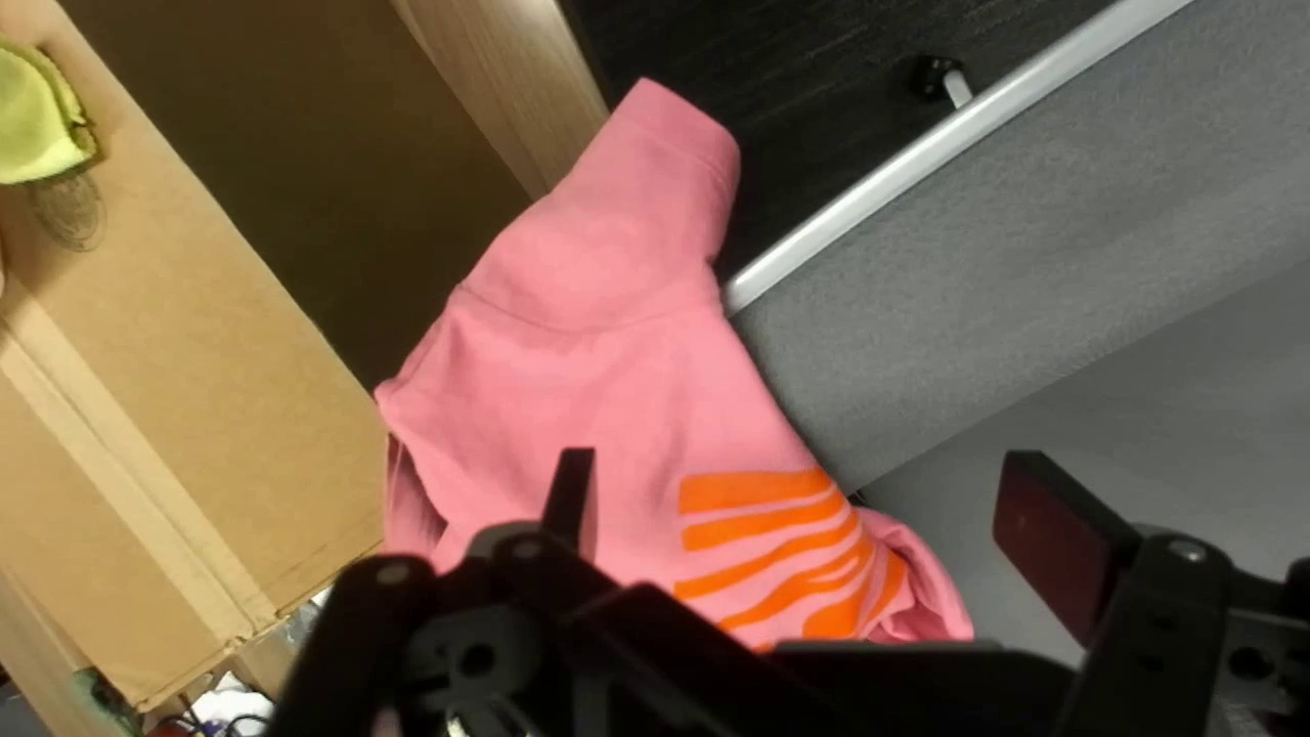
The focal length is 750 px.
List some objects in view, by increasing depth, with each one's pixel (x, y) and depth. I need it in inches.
gray fabric panel: [1171, 176]; 6.2 in
pink shirt: [596, 318]; 8.4 in
cardboard box: [186, 459]; 16.2 in

